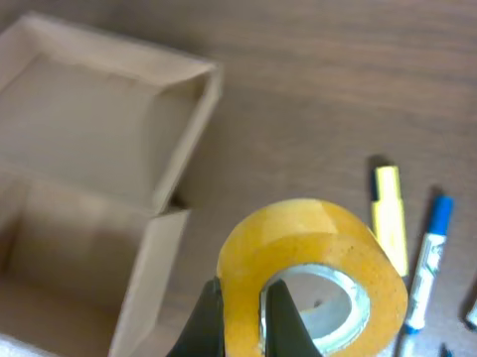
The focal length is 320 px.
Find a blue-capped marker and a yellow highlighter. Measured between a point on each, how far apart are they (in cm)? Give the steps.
Blue-capped marker: at (434, 238), depth: about 31.1 cm
Yellow highlighter: at (388, 214), depth: about 31.8 cm
Gap in the image plane: about 4.8 cm
Depth gap = 31.8 - 31.1 = 0.7 cm
Total distance = sqrt(gap in the image plane^2 + depth gap^2) = sqrt(4.8^2 + 0.7^2) = 4.9 cm
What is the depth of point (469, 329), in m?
0.319
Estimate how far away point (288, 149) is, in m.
0.341
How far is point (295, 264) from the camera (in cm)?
8.3
